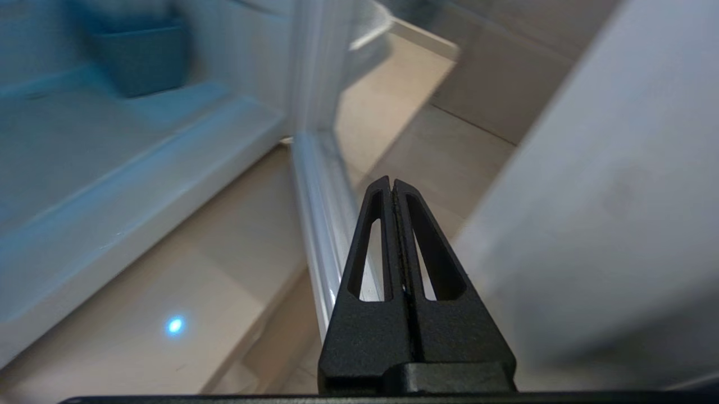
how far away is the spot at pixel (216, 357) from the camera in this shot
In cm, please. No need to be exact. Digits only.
31
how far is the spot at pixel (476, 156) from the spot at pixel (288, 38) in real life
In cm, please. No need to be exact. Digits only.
173
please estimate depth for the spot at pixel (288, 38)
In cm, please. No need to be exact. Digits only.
37
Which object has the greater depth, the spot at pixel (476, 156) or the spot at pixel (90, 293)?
spot at pixel (476, 156)
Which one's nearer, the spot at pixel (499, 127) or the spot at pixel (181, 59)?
spot at pixel (181, 59)
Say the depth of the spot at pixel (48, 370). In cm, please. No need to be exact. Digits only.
28
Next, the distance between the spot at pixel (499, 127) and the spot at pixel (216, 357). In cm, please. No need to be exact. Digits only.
199
